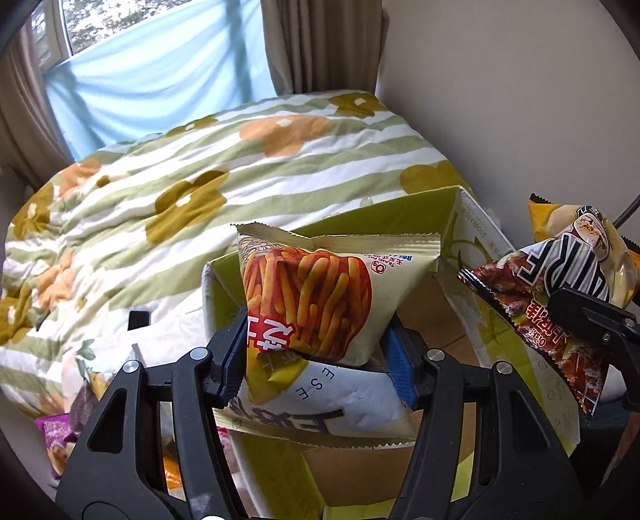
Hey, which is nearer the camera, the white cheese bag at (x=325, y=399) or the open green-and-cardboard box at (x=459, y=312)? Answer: the white cheese bag
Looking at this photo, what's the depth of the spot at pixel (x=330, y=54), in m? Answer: ~0.987 meters
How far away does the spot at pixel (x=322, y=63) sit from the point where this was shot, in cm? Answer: ~100.3 centimeters
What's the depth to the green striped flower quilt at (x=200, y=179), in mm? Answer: ~683 millimeters
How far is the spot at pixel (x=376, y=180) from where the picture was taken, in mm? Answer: ~692 millimeters
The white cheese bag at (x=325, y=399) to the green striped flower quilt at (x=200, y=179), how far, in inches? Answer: ~29.7 inches
